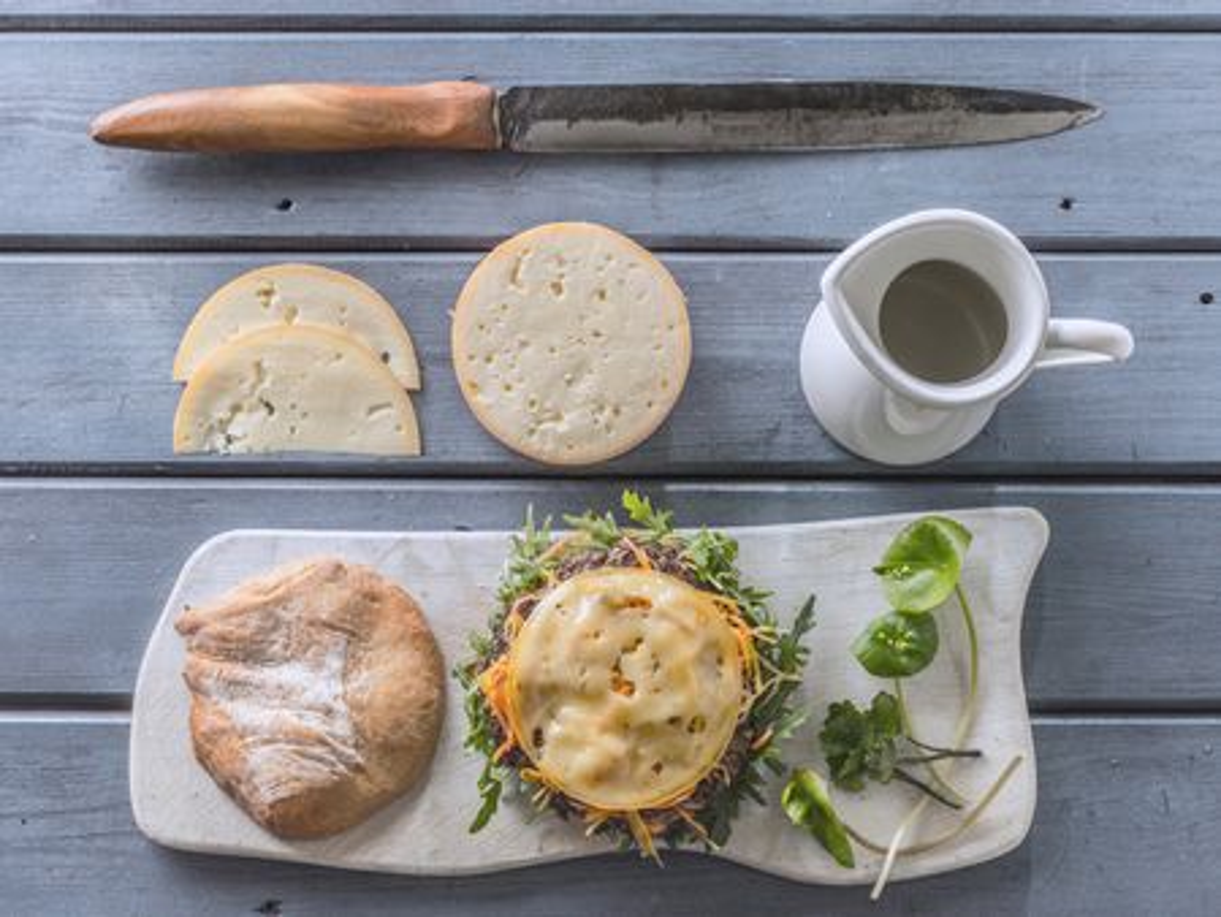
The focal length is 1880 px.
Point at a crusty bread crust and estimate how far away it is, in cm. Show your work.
Pixel: (313, 695)
Edge pixels: (305, 562), (318, 836)
Apparent size = √((318 - 305)² + (836 - 562)²) = 274 px
Actual size ≈ 10.6 cm
Depth = focal length · actual size / apparent size = 1880 · 10.6 / 274 = 72.7 cm
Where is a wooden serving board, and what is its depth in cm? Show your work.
Pixel: (546, 842)
Edge pixels: (131, 736), (1018, 679)
Apparent size = √((1018 - 131)² + (736 - 679)²) = 889 px
Actual size ≈ 35.1 cm
Depth = focal length · actual size / apparent size = 1880 · 35.1 / 889 = 74.2 cm
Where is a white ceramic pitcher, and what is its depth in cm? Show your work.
Pixel: (902, 394)
Edge pixels: (801, 383), (1121, 326)
Apparent size = √((1121 - 801)² + (383 - 326)²) = 325 px
Actual size ≈ 12.0 cm
Depth = focal length · actual size / apparent size = 1880 · 12.0 / 325 = 69.4 cm
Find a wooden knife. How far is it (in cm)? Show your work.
Pixel: (590, 115)
Edge pixels: (93, 123), (1094, 115)
Apparent size = √((1094 - 93)² + (123 - 115)²) = 1001 px
Actual size ≈ 40.4 cm
Depth = focal length · actual size / apparent size = 1880 · 40.4 / 1001 = 75.9 cm
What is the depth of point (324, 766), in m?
0.715
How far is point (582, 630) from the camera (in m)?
0.669
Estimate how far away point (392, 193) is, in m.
0.774
